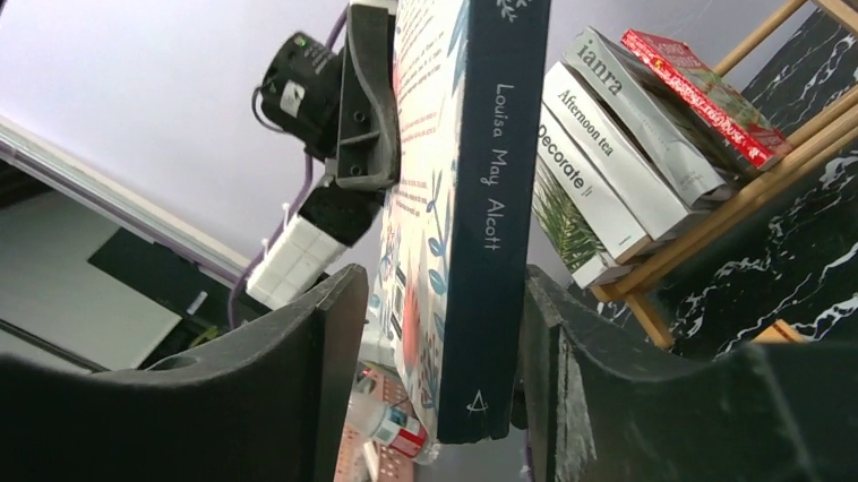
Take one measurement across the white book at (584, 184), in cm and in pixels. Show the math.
Real span ≈ 3.7 cm
Opposite edges: (569, 195), (598, 174)
Span in the image = √((598 − 569)² + (195 − 174)²) = 36 px
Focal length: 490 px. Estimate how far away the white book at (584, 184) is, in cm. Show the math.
Distance = focal length × real span / span in the image = 490 × 3.7 / 36 = 50.4 cm
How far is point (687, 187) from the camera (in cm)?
44.6
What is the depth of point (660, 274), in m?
0.578
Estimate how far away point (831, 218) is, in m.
0.480
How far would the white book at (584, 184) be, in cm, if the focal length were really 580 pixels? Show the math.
Distance = focal length × real span / span in the image = 580 × 3.7 / 36 = 59.6 cm
